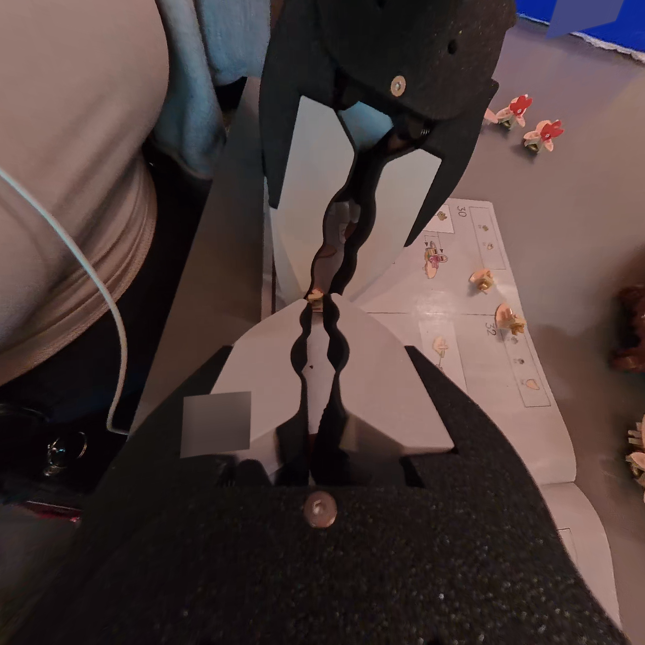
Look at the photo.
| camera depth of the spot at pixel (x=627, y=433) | 17 cm |
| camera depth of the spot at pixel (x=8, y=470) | 19 cm |
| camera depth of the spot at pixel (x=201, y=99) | 18 cm |
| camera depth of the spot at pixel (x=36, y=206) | 10 cm |
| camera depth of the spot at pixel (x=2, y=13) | 8 cm |
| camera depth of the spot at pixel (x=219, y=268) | 16 cm |
